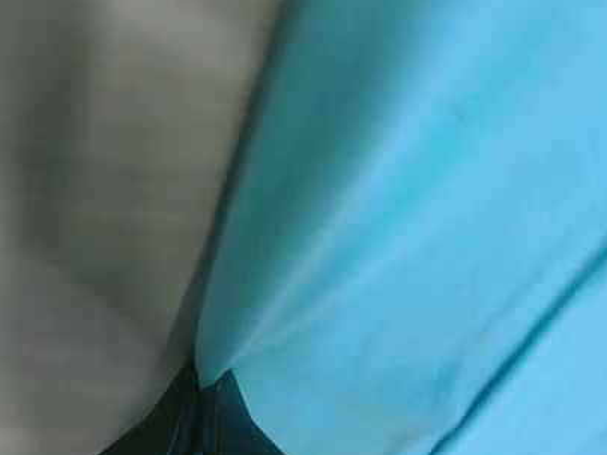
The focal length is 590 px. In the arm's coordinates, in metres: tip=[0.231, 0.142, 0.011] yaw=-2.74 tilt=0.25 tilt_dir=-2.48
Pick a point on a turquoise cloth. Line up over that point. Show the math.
Turquoise cloth: at (449, 299)
Spot straight below the gripper: (202, 369)
Offset right in the image ≈ 0.066 m
Offset up in the image ≈ 0.010 m
Image right, in the arm's axes = (cos(yaw), sin(yaw)) = (cos(-2.74), sin(-2.74)) = (-0.920, -0.391)
Image up, in the arm's axes = (-sin(yaw), cos(yaw)) = (0.391, -0.920)
Move = offset right × image right + offset up × image up = 0.066 × (-0.920, -0.391) + 0.010 × (0.391, -0.920) = (-0.057, -0.035) m
Target = tip + move = (0.231, 0.142) + (-0.057, -0.035) = (0.174, 0.107) m
Length of the move = √((-0.057)² + (-0.035)²) = 0.067 m
Already lined up (within 0.02 m)? 0.067 ≥ 0.02, so no
